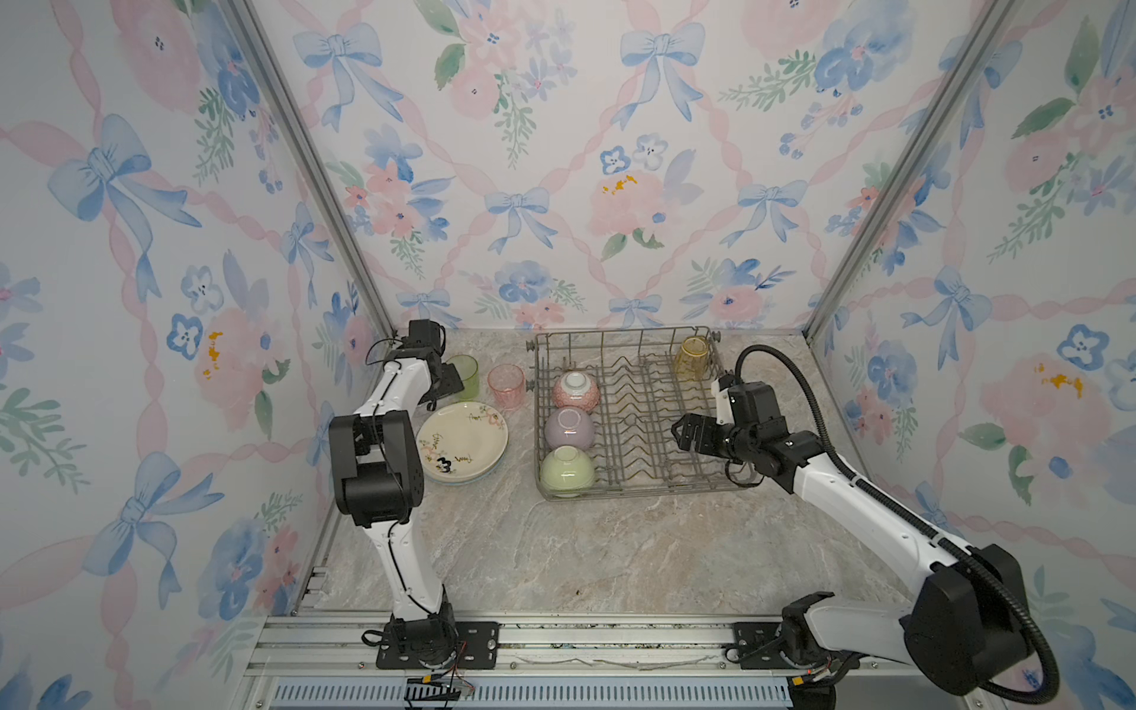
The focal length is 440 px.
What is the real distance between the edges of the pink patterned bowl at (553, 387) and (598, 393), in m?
0.107
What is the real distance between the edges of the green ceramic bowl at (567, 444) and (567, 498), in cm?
10.7
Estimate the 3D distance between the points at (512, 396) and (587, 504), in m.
0.295
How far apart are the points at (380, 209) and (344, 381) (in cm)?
40.6
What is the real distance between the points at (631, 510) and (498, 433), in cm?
32.9
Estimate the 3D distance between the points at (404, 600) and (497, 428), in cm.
43.1
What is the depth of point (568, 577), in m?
0.828
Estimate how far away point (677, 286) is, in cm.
116.1
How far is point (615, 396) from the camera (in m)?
1.092
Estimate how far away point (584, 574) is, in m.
0.834
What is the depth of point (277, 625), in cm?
78.6
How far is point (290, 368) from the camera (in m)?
0.834
